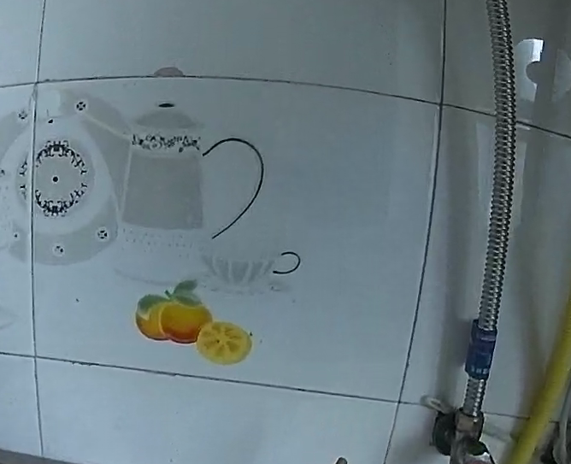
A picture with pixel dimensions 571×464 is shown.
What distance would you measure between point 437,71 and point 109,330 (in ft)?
1.151

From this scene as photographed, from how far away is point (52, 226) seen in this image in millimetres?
422

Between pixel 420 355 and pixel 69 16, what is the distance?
0.414 m

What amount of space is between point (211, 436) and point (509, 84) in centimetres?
38.2

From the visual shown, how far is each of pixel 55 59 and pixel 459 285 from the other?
15.15 inches

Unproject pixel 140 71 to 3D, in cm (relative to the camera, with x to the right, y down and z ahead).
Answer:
(-11.1, -13.7, 40.8)

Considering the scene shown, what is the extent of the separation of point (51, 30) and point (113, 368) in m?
0.310

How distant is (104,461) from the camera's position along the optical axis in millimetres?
444

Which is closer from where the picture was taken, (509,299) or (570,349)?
(570,349)

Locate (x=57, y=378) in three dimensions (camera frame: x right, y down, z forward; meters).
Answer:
(-0.209, 0.128, 0.436)

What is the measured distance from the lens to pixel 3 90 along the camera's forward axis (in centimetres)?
41.1

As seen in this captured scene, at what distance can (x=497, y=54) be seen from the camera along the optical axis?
346 millimetres

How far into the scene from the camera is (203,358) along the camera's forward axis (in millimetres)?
431

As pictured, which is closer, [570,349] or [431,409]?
[570,349]

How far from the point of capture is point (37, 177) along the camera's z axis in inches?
16.47

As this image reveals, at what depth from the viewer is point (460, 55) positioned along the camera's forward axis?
40.1cm

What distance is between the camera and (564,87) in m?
0.399

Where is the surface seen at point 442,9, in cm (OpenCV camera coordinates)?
(13.1, -19.1, 39.8)

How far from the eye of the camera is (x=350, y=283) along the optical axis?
1.382ft

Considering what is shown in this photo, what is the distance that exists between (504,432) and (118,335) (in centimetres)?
36.1
